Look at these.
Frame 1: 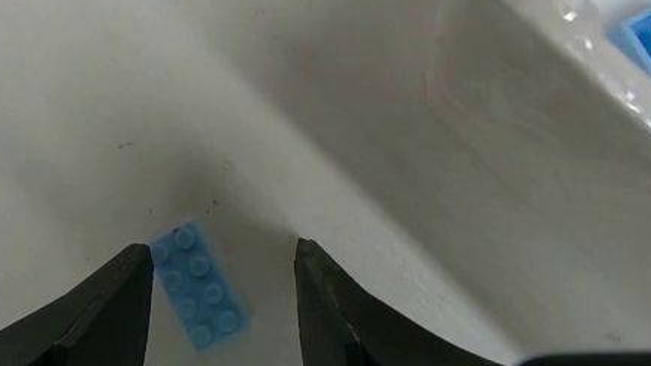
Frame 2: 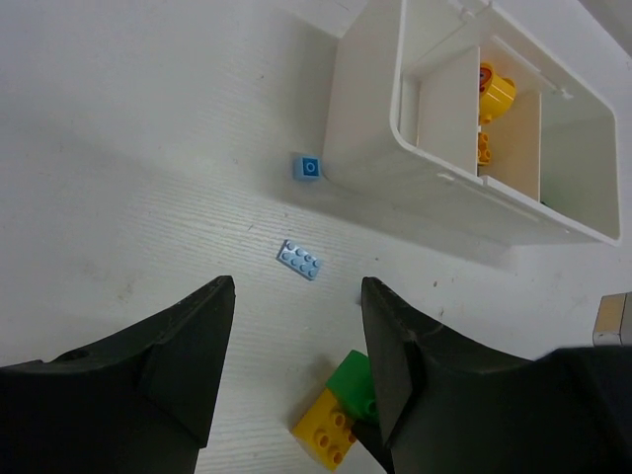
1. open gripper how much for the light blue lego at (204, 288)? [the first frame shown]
roughly 1.6 centimetres
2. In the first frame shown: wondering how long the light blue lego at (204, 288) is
3.2 centimetres end to end.
